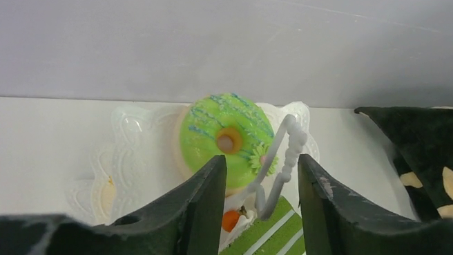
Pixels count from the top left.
**What is the fingertip distance to the green striped cake near (279, 240)? Measure in meters.**
From the end effector fingertips to the green striped cake near (279, 240) it is 0.07 m.

**Should the end effector go left or right so it's aligned with the white three-tier stand near (134, 136)?**
To grasp the white three-tier stand near (134, 136), the jaws have to slide left.

**Which side would I find the green donut near (221, 136) on relative to my fingers, left or right?**
Relative to the gripper, the green donut near (221, 136) is on the left.

**How much farther forward along the approach axis is the white three-tier stand near (134, 136) than the fingertips? Measure in meters.**
The remaining forward travel before the fingers are even with the white three-tier stand near (134, 136) is 0.04 m.

